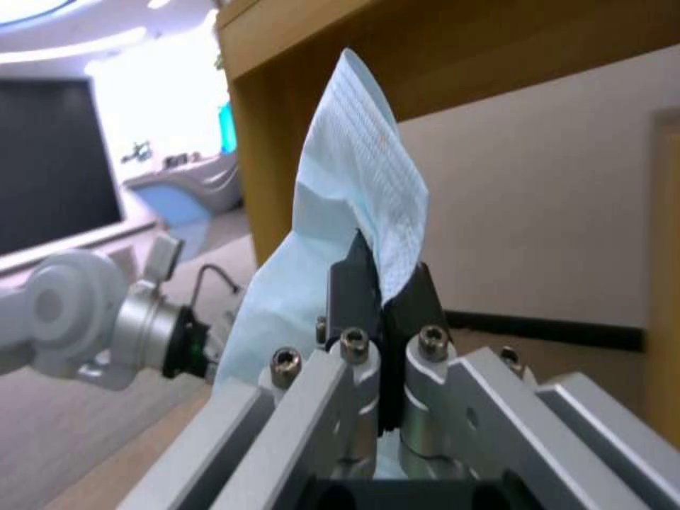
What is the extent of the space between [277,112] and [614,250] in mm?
893

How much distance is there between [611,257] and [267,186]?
890 millimetres

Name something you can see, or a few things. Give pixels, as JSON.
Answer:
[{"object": "mask", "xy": [353, 205]}]

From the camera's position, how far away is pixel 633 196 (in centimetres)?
83.4

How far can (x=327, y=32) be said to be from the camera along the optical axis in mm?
494

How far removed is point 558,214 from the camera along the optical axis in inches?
37.18

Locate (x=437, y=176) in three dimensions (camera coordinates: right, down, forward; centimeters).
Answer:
(32.4, -19.2, 114.3)

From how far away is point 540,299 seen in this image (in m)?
1.03

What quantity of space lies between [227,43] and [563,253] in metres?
0.94

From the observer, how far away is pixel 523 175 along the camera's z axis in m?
0.98

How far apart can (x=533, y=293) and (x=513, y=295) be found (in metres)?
0.06

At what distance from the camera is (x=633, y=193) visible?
2.733 feet

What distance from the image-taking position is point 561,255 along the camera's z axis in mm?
963

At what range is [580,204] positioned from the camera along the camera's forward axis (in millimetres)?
908

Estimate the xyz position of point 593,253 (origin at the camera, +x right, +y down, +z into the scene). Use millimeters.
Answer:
(681, 3, 914)
